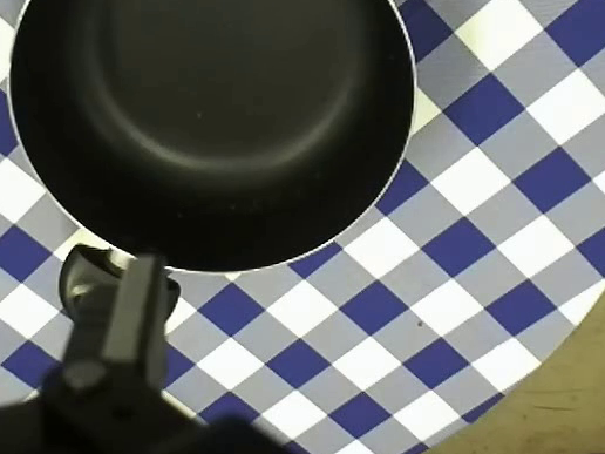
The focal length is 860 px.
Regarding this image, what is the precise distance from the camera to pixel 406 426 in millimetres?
795

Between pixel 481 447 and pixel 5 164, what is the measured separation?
1.48m

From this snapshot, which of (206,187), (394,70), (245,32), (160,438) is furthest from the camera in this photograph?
(206,187)

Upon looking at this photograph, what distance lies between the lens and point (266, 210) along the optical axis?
0.62 m

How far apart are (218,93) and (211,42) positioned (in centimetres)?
3.8

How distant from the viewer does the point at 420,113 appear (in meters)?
0.63

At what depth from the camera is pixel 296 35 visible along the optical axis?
23.04 inches

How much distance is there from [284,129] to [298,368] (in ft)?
0.78

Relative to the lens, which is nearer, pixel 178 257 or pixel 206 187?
pixel 178 257

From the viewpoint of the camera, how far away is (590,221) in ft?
2.23

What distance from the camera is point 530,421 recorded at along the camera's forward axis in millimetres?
1847

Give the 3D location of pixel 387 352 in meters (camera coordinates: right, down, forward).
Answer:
(0.071, 0.107, 0.749)

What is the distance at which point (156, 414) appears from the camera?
10.7 cm

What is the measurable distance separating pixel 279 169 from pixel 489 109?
0.16 metres

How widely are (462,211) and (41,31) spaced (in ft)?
1.12

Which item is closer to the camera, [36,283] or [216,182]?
[216,182]

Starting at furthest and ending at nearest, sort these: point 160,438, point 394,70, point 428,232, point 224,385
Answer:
point 224,385 → point 428,232 → point 394,70 → point 160,438

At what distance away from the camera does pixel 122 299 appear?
136mm

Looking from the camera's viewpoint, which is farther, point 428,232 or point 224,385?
point 224,385

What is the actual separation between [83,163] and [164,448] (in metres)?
0.52

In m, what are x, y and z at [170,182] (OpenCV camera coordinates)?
(-0.099, -0.033, 0.633)

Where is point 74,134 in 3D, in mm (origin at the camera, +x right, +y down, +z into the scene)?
(-159, -64, 584)

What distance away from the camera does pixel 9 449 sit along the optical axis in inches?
4.22
